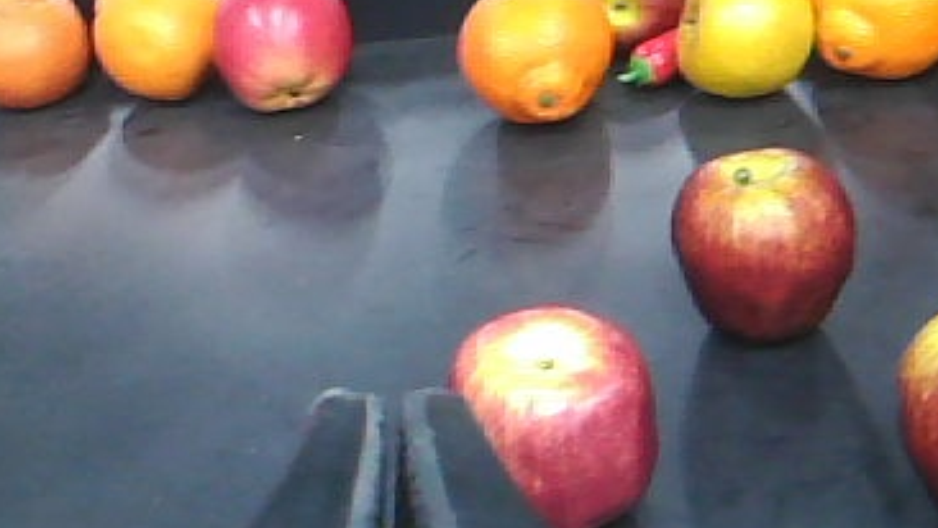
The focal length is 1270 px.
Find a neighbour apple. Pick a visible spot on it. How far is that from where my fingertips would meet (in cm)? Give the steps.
Where the fingertips would meet: pixel (386, 488), depth ≈ 12.0 cm
Neighbour apple: pixel (762, 229), depth ≈ 52.2 cm
Ahead = object depth − fingertip depth = 52.2 − 12.0 = 40.2 cm
Right of the fingertips ≈ 15.5 cm
Down from the fingertips ≈ -0.7 cm
Straight-line distance = √(ahead² + right² + down²) = √(40.2² + 15.5² + (-0.7)²) = 43.1 cm
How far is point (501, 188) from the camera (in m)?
0.73
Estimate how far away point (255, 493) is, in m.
0.51
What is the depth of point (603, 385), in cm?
44.2
